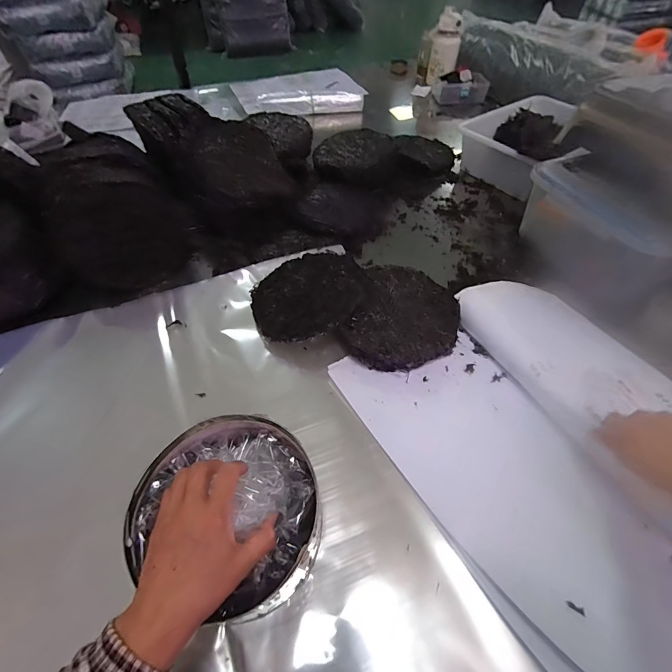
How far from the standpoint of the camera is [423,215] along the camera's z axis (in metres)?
0.854

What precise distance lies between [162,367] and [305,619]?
398 millimetres

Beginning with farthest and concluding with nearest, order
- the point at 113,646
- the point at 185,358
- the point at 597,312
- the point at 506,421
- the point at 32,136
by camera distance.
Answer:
the point at 32,136 > the point at 597,312 > the point at 185,358 > the point at 506,421 > the point at 113,646

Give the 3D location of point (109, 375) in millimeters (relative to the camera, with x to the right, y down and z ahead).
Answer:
(-356, 63, 557)

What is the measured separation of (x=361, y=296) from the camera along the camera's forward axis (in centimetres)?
56.9

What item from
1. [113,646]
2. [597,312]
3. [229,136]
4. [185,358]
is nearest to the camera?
[113,646]

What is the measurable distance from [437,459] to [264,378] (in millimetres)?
277

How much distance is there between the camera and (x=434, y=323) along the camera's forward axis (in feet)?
1.854

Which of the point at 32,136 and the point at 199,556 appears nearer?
the point at 199,556

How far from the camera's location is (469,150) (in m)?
0.925

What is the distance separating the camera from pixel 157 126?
75.2 centimetres

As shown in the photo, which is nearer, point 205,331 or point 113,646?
point 113,646

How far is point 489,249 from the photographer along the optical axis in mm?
769

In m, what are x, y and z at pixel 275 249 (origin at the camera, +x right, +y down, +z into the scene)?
(-0.125, -0.178, 0.733)

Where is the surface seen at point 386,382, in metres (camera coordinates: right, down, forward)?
(0.076, 0.070, 0.536)

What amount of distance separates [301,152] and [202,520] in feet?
2.910

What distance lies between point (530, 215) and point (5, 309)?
1.006 metres

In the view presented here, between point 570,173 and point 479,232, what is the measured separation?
0.197 metres

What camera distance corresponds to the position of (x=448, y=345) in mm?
559

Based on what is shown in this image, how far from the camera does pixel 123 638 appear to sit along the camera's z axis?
0.838 ft

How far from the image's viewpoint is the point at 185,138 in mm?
698

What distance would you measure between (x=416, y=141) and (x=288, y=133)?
35.9 cm

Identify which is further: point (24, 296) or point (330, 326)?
point (24, 296)
